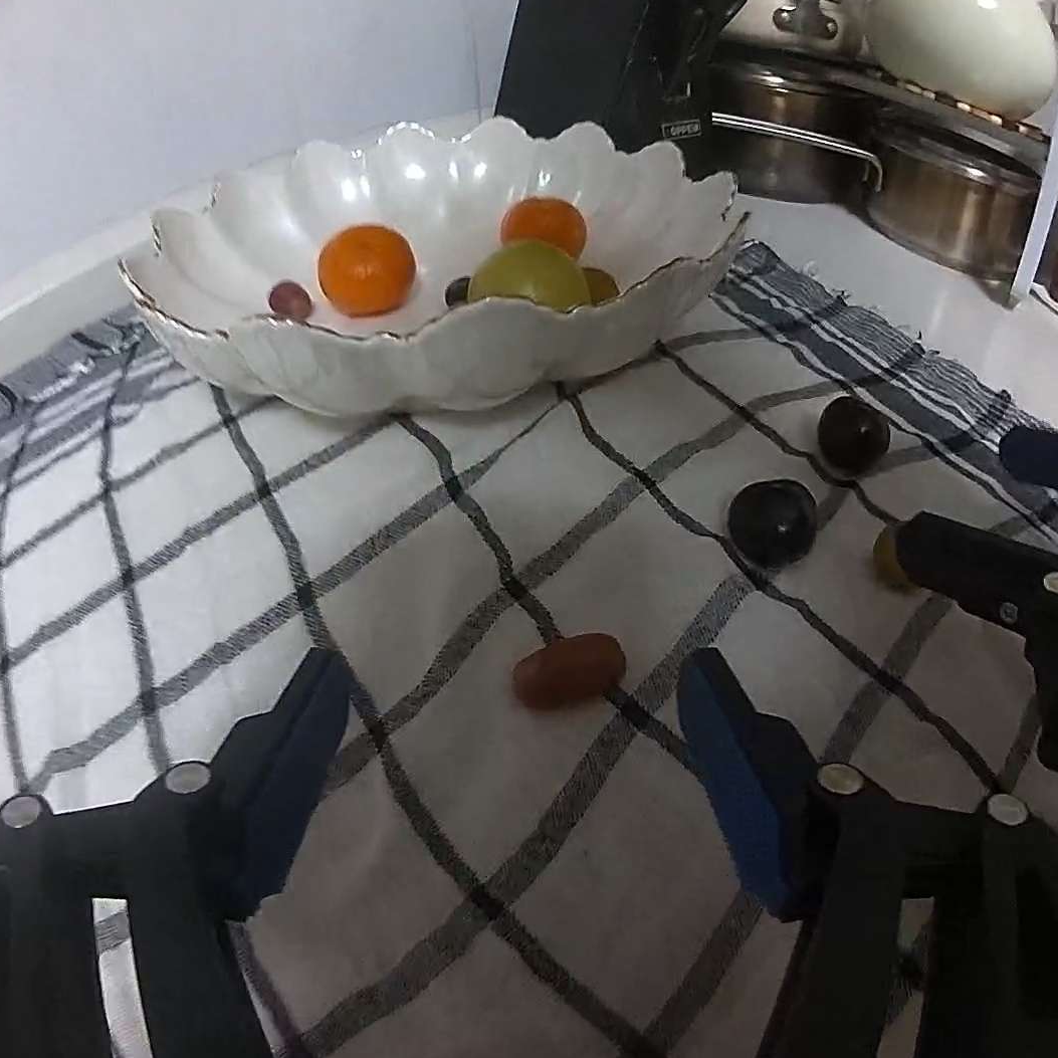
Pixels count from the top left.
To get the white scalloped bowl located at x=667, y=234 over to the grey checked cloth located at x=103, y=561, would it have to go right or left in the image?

Left.

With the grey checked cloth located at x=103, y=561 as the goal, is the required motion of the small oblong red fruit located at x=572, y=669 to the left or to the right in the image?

Left.

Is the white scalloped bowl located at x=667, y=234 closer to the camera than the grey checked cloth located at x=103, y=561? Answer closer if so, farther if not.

Farther.

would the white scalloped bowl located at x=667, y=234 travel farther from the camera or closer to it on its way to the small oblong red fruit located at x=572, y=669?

Closer.

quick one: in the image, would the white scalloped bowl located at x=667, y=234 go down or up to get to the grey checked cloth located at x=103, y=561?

Down.

